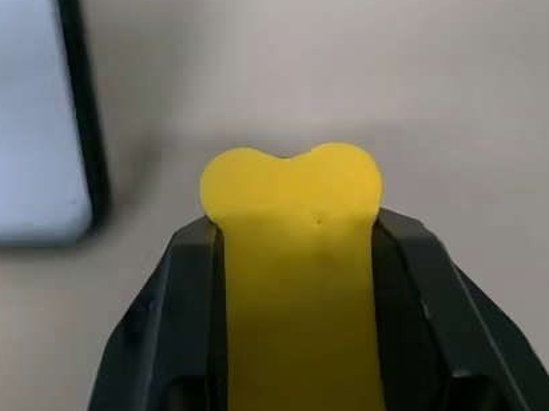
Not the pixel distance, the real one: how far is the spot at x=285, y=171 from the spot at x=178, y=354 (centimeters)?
3.8 centimeters
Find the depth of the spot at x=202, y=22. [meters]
0.119 meters
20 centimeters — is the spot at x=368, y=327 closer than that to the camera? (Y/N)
Y
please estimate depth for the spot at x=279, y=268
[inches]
3.4 inches
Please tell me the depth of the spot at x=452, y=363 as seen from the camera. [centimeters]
6.3 centimeters
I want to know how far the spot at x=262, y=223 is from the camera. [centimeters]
8.7 centimeters
